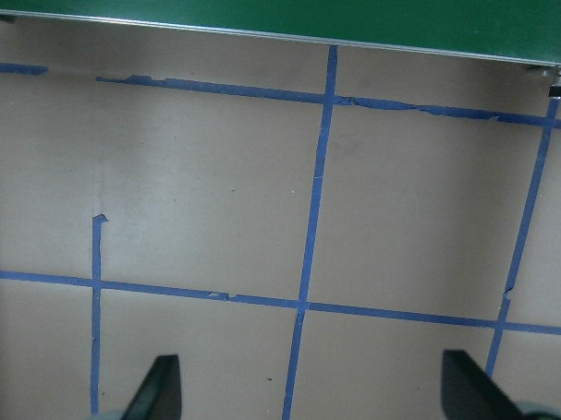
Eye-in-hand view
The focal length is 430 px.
**how far pixel x=498, y=205 from pixel x=508, y=339
Answer in centimeters.**
about 16.9 cm

**Estimate the real-world distance between pixel x=420, y=5 and pixel x=269, y=270. Answer in centimeters.**
about 31.3 cm

**Who is nearer to the camera, pixel x=420, y=5 or pixel x=498, y=205?**
pixel x=420, y=5

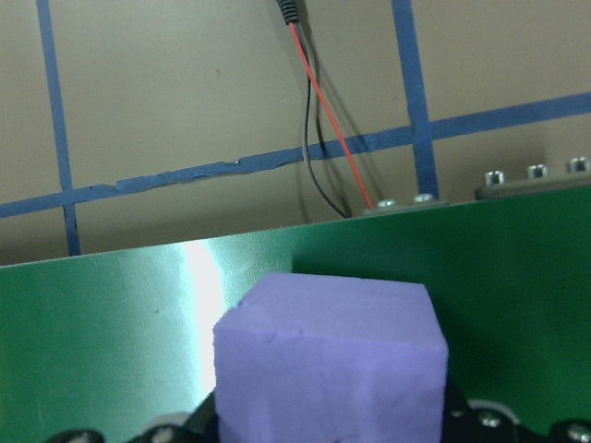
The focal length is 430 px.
**how far pixel x=109, y=70 from pixel x=126, y=286
Answer in centimeters.**
about 15.7 cm

**Estimate the real-world distance between pixel x=174, y=151 and pixel x=176, y=197. Answer in centimeters.**
about 2.9 cm

**Who is nearer to the camera, pixel x=109, y=70 or pixel x=476, y=117?**
pixel x=476, y=117

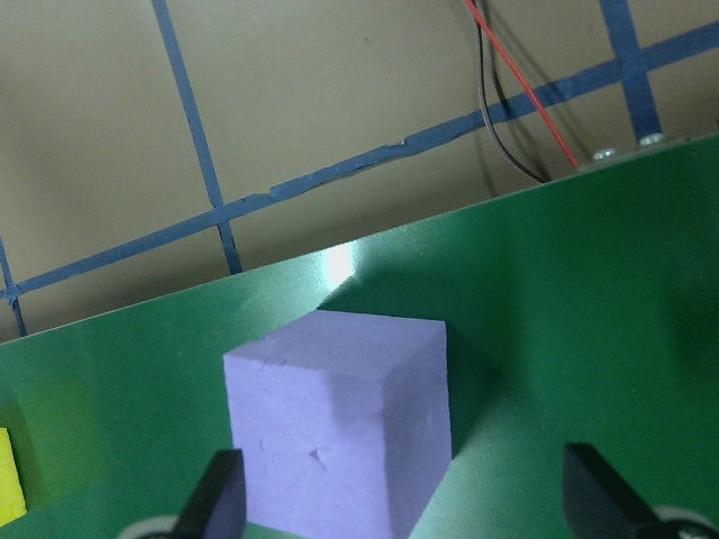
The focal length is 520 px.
**how far pixel x=146, y=414 from pixel x=252, y=375
Answer in centimeters.**
about 14.2 cm

**Estimate the real-world distance between pixel x=692, y=177 and pixel x=105, y=136. Answer in centimeters.**
about 35.3 cm

**Who is nearer to the camera, pixel x=692, y=177 or pixel x=146, y=414?**
pixel x=692, y=177

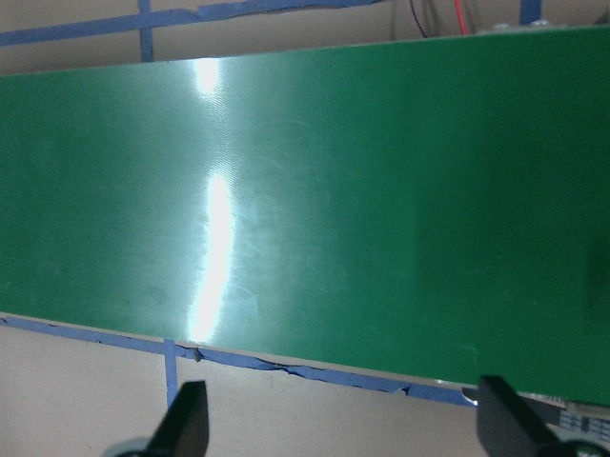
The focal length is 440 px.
**how far pixel x=182, y=204 from pixel x=538, y=282
Answer in centimeters.**
about 17.5 cm

**Estimate the real-world distance between pixel x=91, y=304 and pixel x=421, y=347. Answer in centimeters.**
about 19.3 cm

